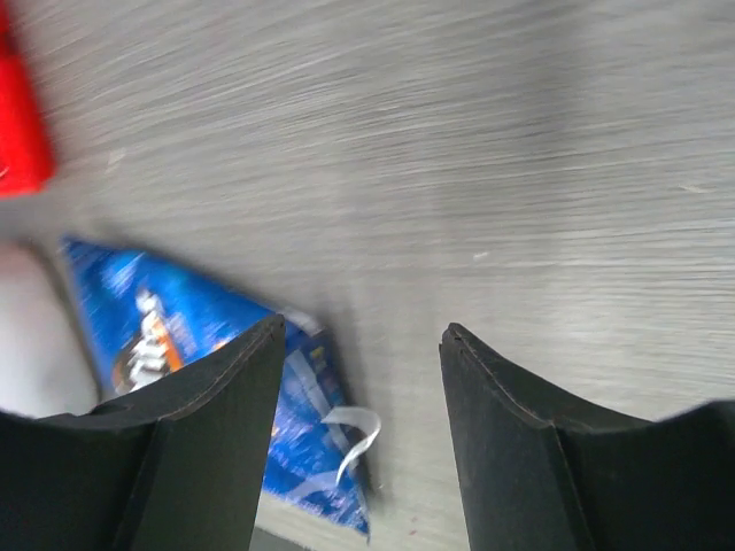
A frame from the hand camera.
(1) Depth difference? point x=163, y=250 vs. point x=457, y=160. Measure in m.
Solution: Point x=163, y=250 sits 0.151 m further back.
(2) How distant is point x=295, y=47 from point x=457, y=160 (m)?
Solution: Just about 0.114 m.
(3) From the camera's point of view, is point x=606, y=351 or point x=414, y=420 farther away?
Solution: Point x=414, y=420 is deeper.
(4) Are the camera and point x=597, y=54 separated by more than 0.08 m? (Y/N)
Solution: Y
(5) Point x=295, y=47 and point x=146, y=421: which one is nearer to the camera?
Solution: Looks like point x=146, y=421.
